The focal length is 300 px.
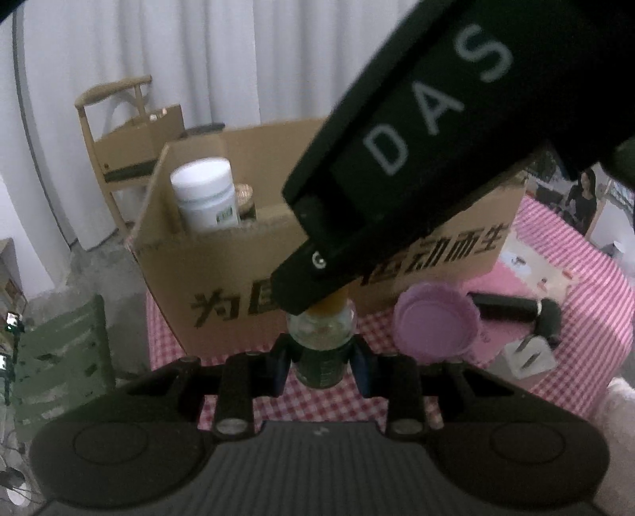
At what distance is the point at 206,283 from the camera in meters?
0.165

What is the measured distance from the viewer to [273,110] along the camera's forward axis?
1.189 metres

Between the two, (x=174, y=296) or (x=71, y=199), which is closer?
(x=174, y=296)

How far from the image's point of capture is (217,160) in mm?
236

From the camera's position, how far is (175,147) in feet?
0.956

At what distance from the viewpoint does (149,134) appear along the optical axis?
2.268 ft

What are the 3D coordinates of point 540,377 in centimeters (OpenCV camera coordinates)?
(15.5, 7.5, 15.5)

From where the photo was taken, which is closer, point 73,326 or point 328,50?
point 73,326

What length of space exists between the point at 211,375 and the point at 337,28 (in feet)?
4.755

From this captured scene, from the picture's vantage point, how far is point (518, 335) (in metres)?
0.224

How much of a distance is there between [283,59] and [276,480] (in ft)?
4.625

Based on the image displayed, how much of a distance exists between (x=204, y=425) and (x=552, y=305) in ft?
1.089

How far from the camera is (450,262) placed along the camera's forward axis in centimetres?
24.0

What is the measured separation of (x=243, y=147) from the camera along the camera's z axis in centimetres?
32.4

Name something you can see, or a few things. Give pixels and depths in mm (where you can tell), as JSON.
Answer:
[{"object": "checked tablecloth", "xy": [575, 278]}, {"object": "black handle", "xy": [515, 314], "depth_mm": 229}, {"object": "purple bowl", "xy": [435, 321], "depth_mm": 237}]

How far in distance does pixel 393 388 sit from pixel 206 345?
161 mm

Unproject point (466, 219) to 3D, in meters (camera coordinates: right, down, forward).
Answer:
(0.114, -0.041, 0.208)

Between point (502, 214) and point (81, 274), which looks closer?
point (502, 214)
